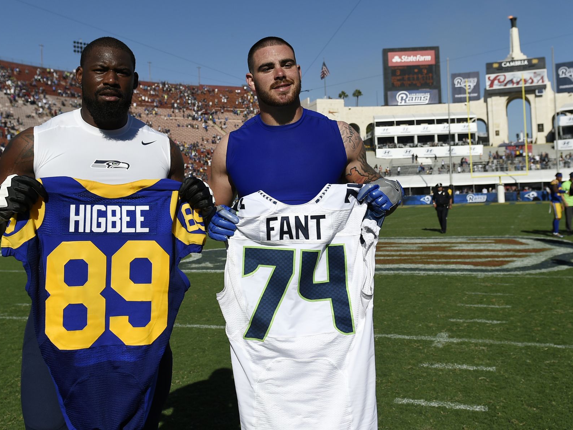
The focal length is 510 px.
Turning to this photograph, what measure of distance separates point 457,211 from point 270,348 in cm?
3050

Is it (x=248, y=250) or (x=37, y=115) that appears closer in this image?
(x=248, y=250)

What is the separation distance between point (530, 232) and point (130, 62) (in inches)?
658

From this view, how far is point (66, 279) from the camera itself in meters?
2.18

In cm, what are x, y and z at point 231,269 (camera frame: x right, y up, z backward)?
(-26, -26, -239)

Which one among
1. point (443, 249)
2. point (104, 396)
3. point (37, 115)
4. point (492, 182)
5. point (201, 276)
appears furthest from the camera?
point (492, 182)

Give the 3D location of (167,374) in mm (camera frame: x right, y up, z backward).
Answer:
(-558, -750, -2370)

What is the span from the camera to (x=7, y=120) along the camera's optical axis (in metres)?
40.9

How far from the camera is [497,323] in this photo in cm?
604

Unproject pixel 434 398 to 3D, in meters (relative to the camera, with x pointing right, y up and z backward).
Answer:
(1.13, -1.40, -3.97)

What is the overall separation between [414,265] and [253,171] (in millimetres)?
8627

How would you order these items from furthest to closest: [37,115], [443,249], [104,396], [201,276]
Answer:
[37,115] > [443,249] > [201,276] > [104,396]

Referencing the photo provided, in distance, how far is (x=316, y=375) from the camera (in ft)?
7.50

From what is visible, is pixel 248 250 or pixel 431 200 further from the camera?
pixel 431 200

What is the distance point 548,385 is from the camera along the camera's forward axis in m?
4.17

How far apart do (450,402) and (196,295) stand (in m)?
4.88

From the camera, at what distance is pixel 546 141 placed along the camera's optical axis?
6678 centimetres

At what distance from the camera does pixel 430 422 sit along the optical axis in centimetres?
358

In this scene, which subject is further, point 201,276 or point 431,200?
point 431,200

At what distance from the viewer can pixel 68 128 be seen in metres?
2.35

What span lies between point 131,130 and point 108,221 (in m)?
0.48

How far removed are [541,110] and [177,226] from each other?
7389 cm

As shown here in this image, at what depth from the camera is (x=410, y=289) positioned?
8172 mm
